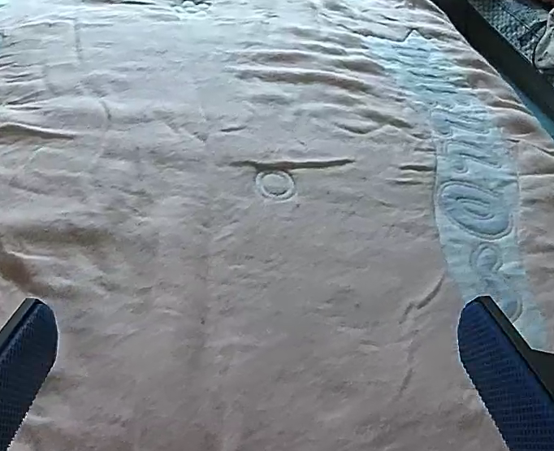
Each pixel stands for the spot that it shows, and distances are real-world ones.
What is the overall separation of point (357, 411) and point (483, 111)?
0.326 m

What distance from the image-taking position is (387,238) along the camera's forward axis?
0.306m

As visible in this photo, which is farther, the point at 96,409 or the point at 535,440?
the point at 96,409

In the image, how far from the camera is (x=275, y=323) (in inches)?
9.86

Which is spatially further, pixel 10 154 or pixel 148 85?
pixel 148 85

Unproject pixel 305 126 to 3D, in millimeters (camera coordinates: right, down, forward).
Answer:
(22, -74, 372)

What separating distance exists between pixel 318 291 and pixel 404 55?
0.332 metres

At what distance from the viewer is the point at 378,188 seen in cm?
33.6

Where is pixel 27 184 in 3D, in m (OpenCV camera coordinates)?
(-0.157, -0.023, 0.286)

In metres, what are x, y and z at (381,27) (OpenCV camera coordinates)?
(0.123, -0.225, 0.536)

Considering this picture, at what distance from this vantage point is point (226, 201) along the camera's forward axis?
304 millimetres

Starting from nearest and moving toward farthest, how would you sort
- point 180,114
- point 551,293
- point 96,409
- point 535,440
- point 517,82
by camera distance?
point 535,440 → point 96,409 → point 551,293 → point 180,114 → point 517,82

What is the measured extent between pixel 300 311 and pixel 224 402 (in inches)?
2.57

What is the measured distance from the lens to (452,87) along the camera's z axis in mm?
466

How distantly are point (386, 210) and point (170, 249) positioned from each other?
141mm

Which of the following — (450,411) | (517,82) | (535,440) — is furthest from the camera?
(517,82)

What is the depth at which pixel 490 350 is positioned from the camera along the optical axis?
0.336 feet

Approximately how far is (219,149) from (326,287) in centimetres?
12.5

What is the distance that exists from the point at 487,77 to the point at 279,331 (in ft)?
1.261

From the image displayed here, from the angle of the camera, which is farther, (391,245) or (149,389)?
(391,245)

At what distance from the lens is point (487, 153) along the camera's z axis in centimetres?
39.2

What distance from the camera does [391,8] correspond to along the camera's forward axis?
1.925ft

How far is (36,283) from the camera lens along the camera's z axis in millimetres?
239
